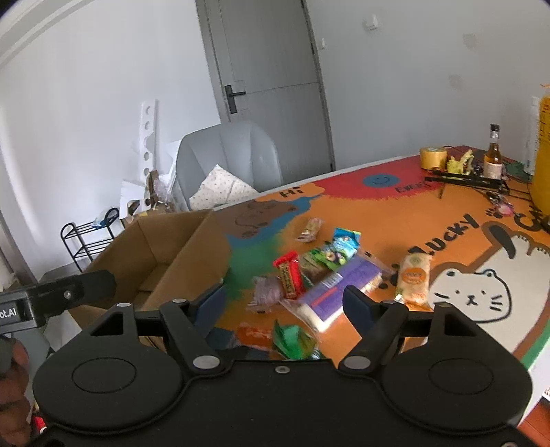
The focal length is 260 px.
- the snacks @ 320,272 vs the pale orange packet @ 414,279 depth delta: 2.3 inches
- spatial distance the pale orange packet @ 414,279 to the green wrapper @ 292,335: 6.1 inches
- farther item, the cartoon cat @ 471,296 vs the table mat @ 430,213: The table mat
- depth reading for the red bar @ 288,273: 12.4 inches
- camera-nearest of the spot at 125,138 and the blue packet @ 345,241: The blue packet @ 345,241
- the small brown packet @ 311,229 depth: 16.8 inches
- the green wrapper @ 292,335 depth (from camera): 8.7 inches
